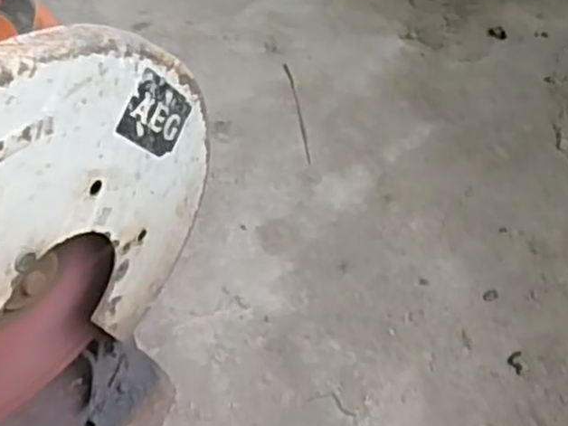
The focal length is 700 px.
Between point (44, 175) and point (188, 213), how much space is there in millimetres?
209

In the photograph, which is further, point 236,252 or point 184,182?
point 236,252

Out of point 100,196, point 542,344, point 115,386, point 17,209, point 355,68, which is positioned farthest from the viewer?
point 355,68

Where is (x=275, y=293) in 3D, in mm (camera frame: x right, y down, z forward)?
(-9, 103, 924)

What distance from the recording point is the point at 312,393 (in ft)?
2.811

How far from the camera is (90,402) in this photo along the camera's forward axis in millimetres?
764

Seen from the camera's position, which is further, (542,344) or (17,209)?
(542,344)

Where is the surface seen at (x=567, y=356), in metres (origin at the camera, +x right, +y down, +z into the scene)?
(0.357, 0.181, 0.870)

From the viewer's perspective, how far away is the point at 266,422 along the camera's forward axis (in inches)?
32.90

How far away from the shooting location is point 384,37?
1.210 m

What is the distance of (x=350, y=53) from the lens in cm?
118.7

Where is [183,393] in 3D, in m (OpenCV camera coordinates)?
(-0.113, 0.206, 0.845)

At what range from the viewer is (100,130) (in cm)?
46.7

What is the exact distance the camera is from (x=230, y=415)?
0.836 meters

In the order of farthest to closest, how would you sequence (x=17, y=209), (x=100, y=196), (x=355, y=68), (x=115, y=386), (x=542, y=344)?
(x=355, y=68) → (x=542, y=344) → (x=115, y=386) → (x=100, y=196) → (x=17, y=209)

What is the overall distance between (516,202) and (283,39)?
488mm

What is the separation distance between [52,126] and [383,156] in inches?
27.45

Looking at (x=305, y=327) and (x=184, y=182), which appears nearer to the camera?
(x=184, y=182)

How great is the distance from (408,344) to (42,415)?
1.380 ft

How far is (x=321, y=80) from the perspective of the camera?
1.133 m

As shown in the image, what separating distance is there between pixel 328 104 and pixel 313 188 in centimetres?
16.2

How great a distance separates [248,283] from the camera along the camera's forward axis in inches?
36.70

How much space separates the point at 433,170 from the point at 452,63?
0.242m
